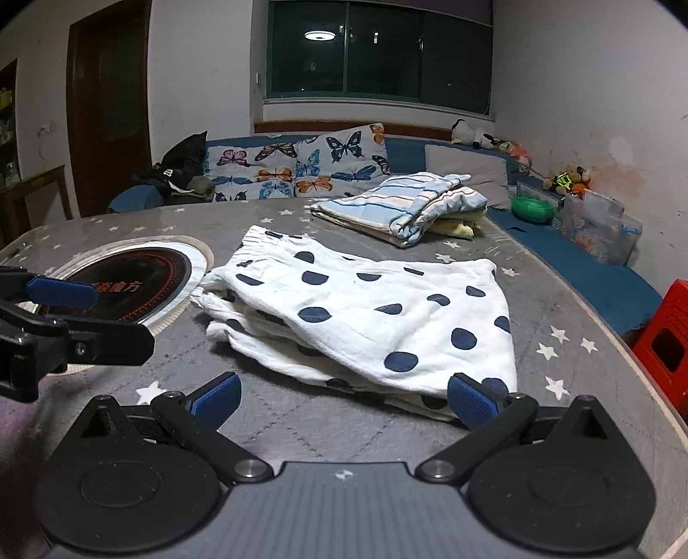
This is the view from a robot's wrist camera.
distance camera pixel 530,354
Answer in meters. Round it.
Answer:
0.25
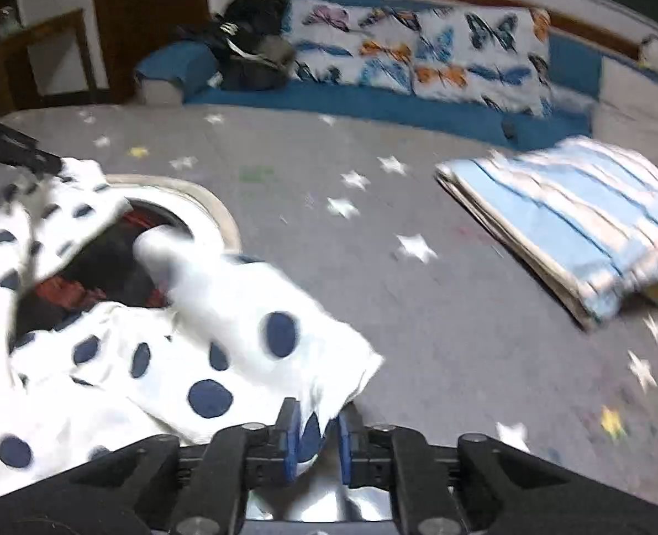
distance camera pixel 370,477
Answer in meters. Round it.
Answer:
0.09
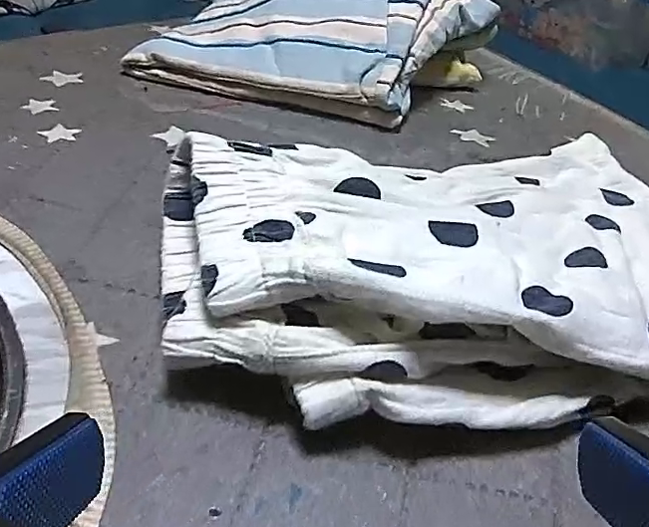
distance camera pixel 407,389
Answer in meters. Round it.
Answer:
0.25
